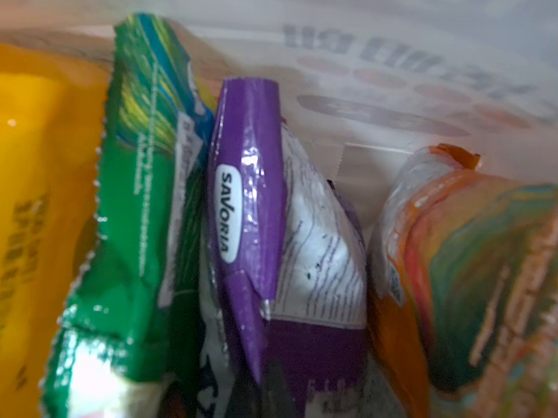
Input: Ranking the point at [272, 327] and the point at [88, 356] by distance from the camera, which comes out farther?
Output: The point at [272, 327] lies farther out.
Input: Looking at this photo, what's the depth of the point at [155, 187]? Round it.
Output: Approximately 8 cm.
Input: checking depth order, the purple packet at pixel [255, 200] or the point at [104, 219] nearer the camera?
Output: It looks like the point at [104, 219] is nearer.
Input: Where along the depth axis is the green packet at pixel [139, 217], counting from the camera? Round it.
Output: 8 cm, roughly.
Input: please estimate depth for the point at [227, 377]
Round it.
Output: It's roughly 9 cm from the lens.
